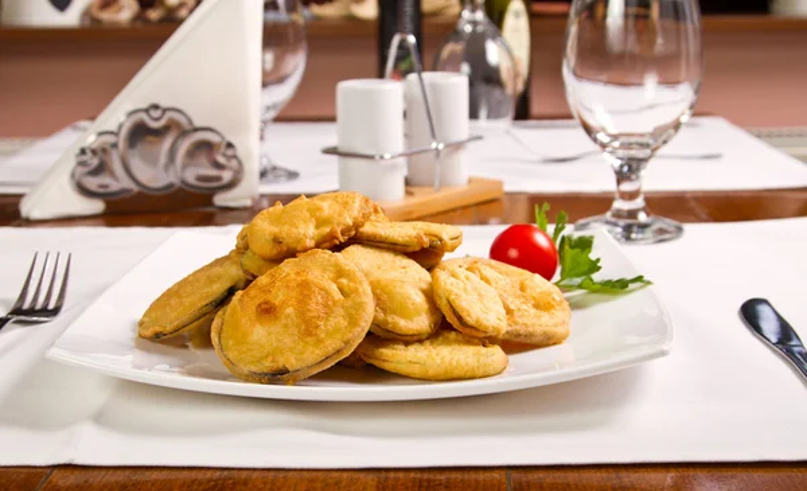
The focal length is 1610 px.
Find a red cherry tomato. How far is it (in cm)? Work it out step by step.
Position in the image: (526, 249)
Opposite edges: (495, 238), (557, 261)
Span in the image = √((557 - 495)² + (261 - 238)²) = 66 px
Real span ≈ 3.4 cm
Depth = focal length · real span / span in the image = 1610 · 3.4 / 66 = 82.9 cm
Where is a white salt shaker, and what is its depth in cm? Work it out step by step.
Position in the image: (371, 136)
Opposite edges: (367, 78), (375, 199)
Span in the image = √((375 - 367)² + (199 - 78)²) = 121 px
Real span ≈ 7.6 cm
Depth = focal length · real span / span in the image = 1610 · 7.6 / 121 = 101.1 cm
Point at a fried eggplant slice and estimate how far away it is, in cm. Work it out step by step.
Position in the image: (295, 319)
Opposite edges: (221, 359), (367, 281)
Span in the image = √((367 - 221)² + (359 - 281)²) = 166 px
Real span ≈ 6.8 cm
Depth = focal length · real span / span in the image = 1610 · 6.8 / 166 = 66.0 cm
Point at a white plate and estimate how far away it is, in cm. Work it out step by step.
Position in the image: (202, 371)
Opposite edges: (62, 339), (670, 339)
Span in the image = 670 - 62 = 608 px
Real span ≈ 26.7 cm
Depth = focal length · real span / span in the image = 1610 · 26.7 / 608 = 70.7 cm
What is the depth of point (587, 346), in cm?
71.3
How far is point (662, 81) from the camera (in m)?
0.934
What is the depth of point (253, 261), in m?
0.715
